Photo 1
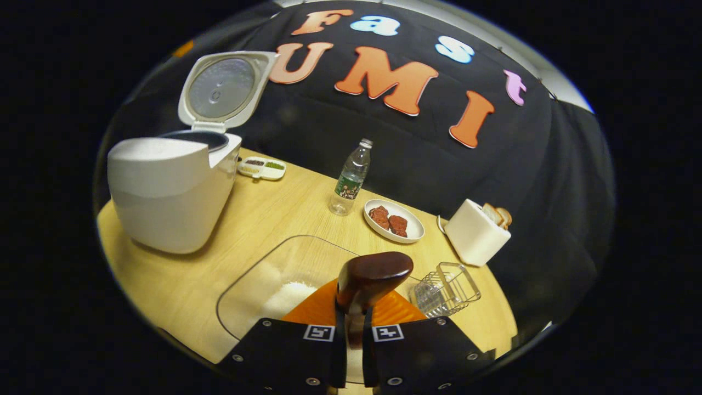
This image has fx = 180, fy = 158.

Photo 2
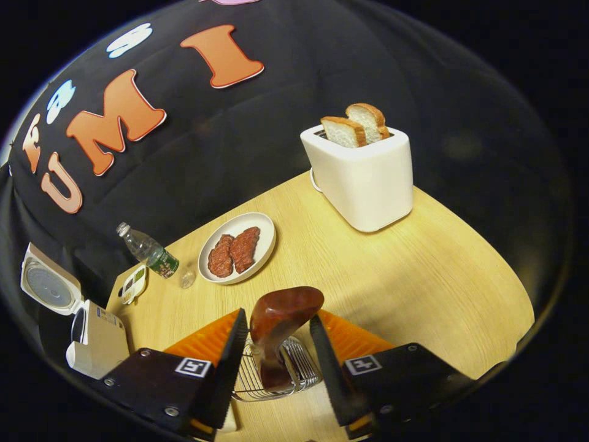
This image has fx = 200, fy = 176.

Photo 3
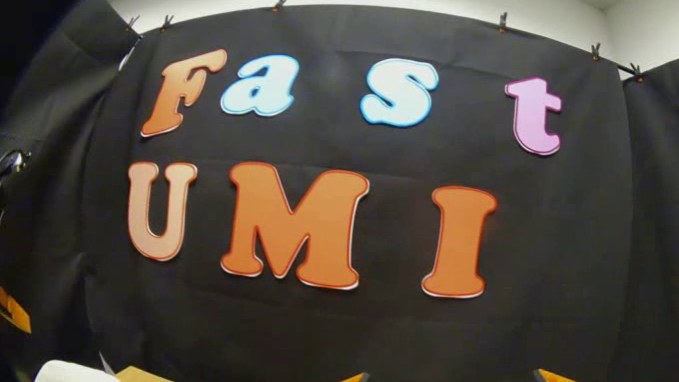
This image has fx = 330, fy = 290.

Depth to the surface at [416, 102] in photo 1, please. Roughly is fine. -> 57 centimeters
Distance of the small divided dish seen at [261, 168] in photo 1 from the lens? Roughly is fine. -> 53 centimeters
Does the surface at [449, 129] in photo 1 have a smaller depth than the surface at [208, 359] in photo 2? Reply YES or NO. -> NO
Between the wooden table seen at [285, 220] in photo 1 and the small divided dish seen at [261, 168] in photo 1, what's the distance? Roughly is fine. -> 28 centimeters
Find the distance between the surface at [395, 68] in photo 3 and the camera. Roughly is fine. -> 84 centimeters
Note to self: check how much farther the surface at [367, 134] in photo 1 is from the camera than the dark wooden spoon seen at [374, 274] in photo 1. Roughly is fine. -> 60 centimeters
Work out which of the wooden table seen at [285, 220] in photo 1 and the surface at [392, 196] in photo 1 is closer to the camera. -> the wooden table seen at [285, 220] in photo 1
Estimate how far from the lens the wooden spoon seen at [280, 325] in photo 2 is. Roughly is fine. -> 9 centimeters
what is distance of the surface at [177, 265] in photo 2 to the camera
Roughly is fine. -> 36 centimeters
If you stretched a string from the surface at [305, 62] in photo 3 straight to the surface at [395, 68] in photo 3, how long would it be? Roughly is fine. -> 26 centimeters
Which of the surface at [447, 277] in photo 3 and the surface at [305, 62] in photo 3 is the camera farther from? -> the surface at [305, 62] in photo 3
